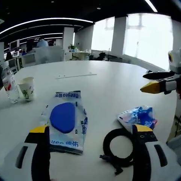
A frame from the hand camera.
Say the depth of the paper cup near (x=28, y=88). 23 centimeters
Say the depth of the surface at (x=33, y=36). 369 centimeters
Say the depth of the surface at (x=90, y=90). 37 centimeters
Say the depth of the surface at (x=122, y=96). 35 centimeters
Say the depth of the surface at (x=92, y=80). 48 centimeters
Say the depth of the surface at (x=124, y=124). 19 centimeters
